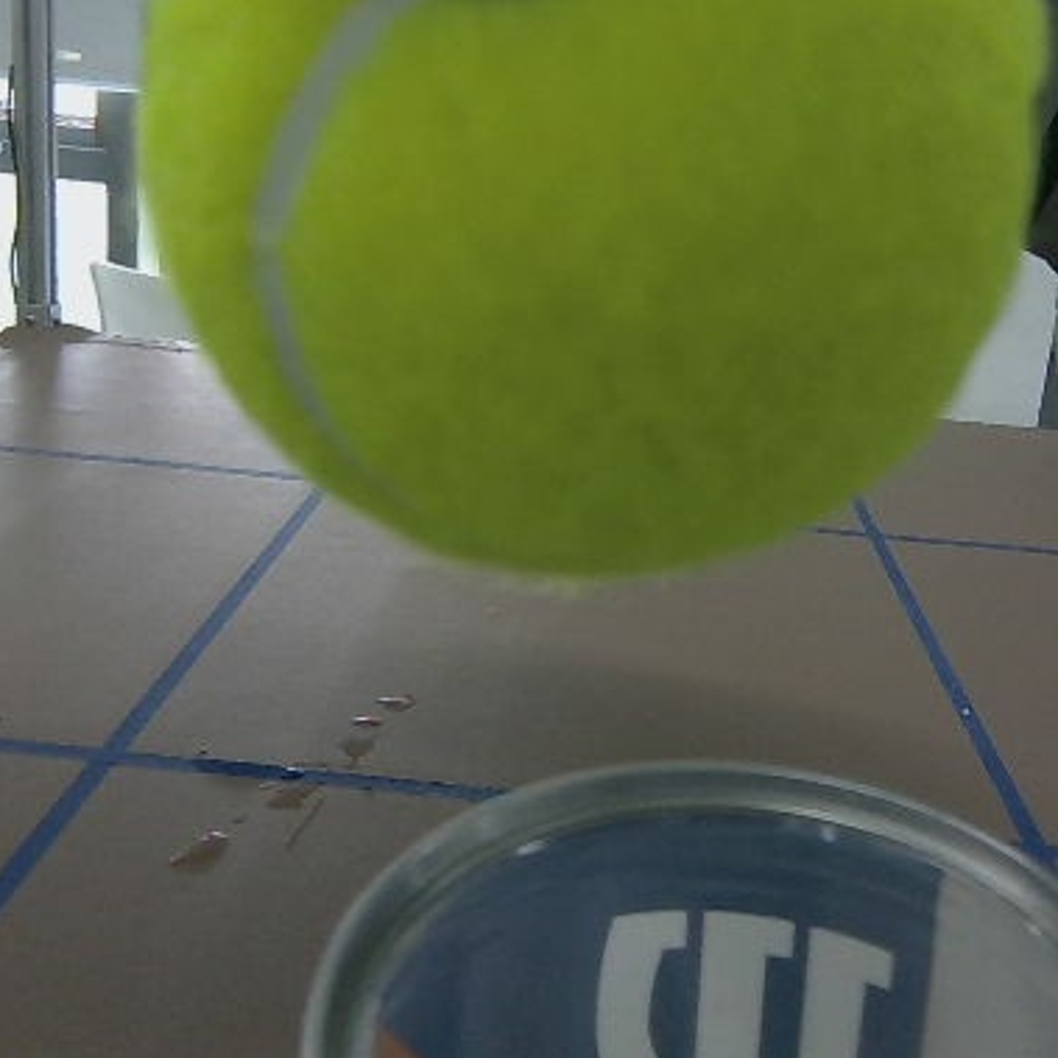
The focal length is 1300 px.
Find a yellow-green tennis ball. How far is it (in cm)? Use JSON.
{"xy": [587, 168], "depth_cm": 8.5}
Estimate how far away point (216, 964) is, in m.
0.434
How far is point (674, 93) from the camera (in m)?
0.087
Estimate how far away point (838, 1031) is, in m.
0.430
